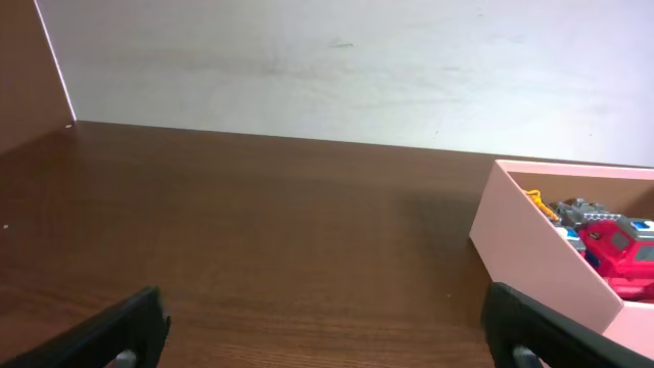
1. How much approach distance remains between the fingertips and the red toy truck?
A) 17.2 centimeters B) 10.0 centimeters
A
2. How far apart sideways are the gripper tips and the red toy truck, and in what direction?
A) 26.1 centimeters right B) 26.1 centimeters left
A
